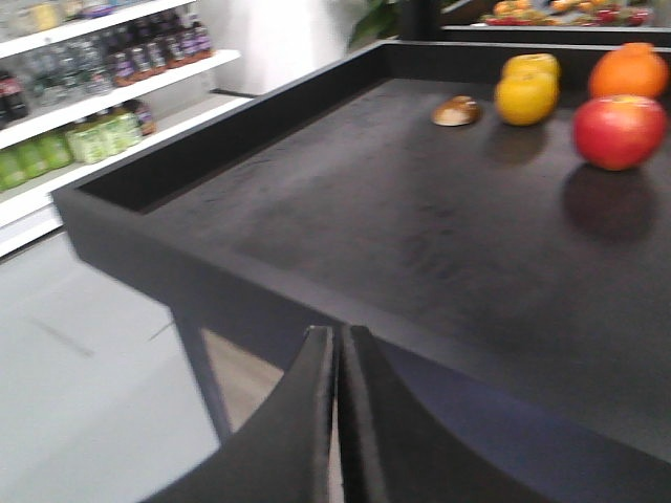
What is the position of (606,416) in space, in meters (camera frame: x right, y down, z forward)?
(0.146, 0.096, 0.278)

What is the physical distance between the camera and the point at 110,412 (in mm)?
1350

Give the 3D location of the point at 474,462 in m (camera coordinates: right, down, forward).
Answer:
(0.018, 0.029, 0.068)

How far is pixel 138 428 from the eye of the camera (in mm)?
1293

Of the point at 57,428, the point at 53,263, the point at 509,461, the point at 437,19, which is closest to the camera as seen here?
the point at 509,461

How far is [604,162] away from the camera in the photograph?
2.027 ft

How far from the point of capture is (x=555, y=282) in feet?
1.571

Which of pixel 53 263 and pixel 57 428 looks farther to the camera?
pixel 53 263

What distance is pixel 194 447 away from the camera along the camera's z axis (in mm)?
1217

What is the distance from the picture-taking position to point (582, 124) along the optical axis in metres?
0.614

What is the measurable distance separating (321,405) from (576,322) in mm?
408

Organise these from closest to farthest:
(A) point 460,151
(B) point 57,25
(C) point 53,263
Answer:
(A) point 460,151
(C) point 53,263
(B) point 57,25

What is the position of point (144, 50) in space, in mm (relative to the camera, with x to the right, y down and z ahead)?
(-901, -888, 2487)

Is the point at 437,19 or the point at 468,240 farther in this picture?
the point at 437,19

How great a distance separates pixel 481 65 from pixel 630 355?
2.278ft

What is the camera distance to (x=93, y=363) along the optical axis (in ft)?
4.982

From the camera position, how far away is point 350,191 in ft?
2.244

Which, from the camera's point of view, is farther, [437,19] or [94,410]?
[94,410]

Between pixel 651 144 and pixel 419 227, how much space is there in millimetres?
285

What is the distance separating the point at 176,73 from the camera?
255.0cm

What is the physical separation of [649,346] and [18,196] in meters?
2.426

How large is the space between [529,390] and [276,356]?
0.228 metres

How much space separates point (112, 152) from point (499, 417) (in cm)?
246.6
